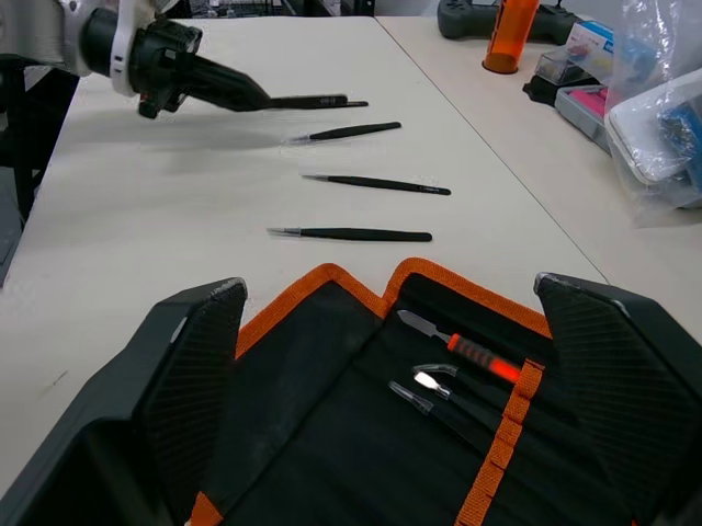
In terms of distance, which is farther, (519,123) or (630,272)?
(519,123)

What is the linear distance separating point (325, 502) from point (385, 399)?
0.188 feet

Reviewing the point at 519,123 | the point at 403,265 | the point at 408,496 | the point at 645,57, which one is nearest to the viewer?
the point at 408,496

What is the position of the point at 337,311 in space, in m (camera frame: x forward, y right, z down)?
(0.249, -0.009, 0.031)

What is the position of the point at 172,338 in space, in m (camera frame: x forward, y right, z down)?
(0.067, -0.028, 0.012)

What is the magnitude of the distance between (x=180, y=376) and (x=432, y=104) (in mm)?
472

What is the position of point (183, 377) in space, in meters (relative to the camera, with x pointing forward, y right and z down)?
(0.068, -0.027, 0.019)

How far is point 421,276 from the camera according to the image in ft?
0.849

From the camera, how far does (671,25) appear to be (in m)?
0.369

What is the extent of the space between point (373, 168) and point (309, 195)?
0.226 ft

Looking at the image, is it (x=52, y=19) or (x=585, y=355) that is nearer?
(x=585, y=355)

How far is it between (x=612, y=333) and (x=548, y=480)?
16.2cm

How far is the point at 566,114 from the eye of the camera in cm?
47.6

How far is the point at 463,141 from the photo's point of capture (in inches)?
16.92

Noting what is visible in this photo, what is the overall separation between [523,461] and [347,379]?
0.094m

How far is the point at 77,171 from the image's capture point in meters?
0.344

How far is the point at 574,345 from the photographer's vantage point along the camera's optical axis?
0.287 ft

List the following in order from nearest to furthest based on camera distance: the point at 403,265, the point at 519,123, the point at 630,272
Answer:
the point at 403,265 < the point at 630,272 < the point at 519,123

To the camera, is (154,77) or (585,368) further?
(154,77)

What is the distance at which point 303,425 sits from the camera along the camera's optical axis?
8.35 inches

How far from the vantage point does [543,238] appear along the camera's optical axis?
0.334 m

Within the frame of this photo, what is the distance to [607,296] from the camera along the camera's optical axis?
3.04 inches

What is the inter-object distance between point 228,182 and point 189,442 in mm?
306
